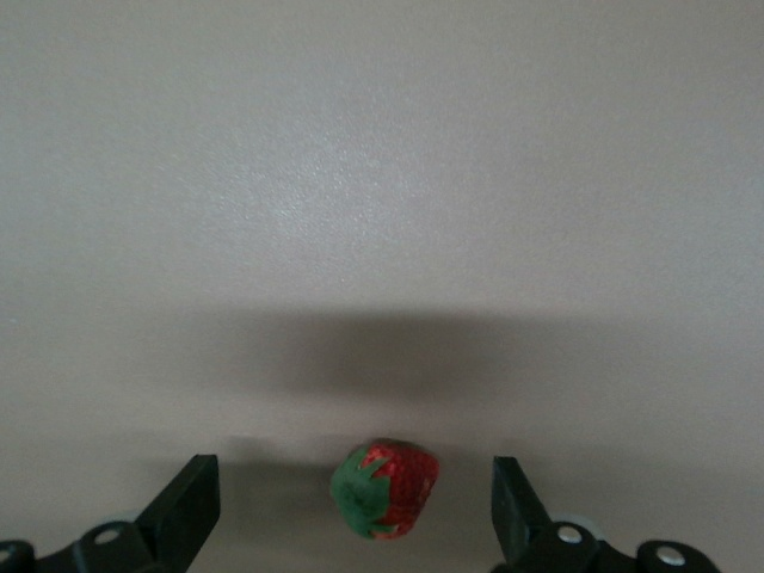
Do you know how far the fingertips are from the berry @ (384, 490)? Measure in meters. My estimate: 0.022 m.
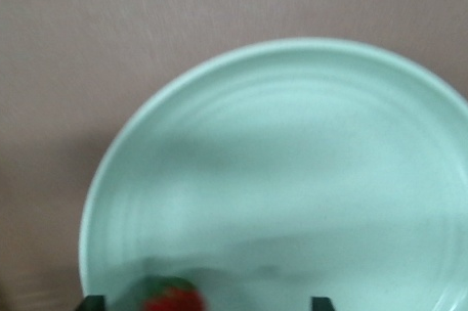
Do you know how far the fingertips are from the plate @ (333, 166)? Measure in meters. My estimate: 0.087 m.
